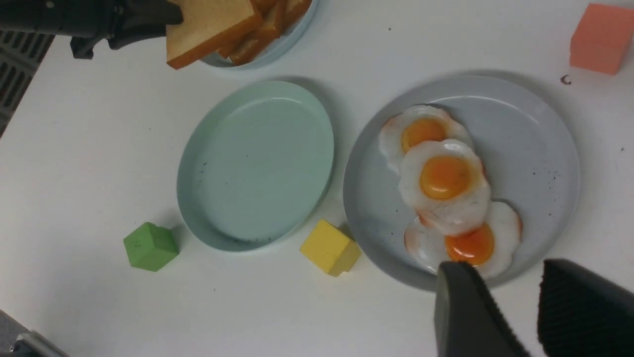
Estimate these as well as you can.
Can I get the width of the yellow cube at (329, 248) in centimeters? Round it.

~5 cm

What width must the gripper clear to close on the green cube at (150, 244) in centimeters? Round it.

~5 cm

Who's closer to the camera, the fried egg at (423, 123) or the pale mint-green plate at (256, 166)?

The fried egg

